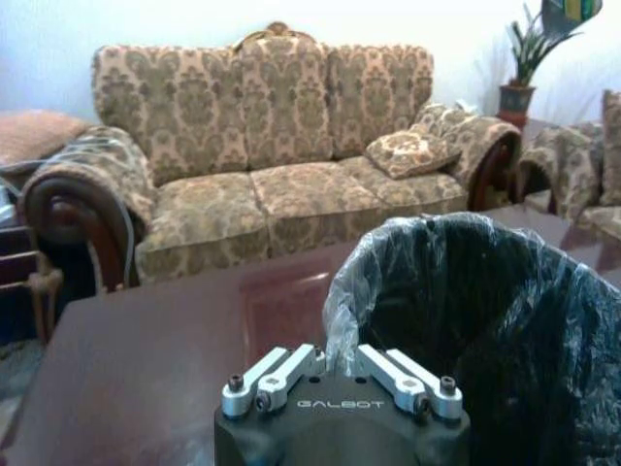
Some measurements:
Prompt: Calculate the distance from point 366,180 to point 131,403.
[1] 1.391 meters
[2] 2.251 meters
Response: [1]

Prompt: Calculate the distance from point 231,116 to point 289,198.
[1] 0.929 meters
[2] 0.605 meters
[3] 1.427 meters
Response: [2]

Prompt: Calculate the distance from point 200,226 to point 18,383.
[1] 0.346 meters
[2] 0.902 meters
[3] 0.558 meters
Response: [2]

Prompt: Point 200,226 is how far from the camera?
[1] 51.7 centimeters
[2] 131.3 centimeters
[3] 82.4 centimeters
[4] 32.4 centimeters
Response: [2]

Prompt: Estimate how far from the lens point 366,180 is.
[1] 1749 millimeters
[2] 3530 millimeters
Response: [1]

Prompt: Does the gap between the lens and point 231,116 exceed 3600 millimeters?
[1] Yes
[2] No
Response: [2]

